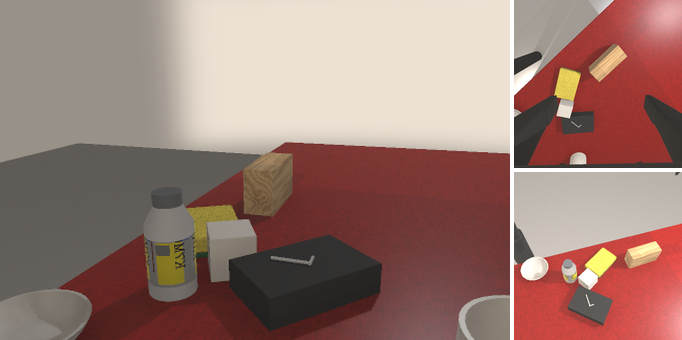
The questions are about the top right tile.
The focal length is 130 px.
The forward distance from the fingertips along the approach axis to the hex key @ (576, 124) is 11.9 inches.
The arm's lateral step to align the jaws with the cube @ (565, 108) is 5.3 inches left.
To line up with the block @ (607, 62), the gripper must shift right.
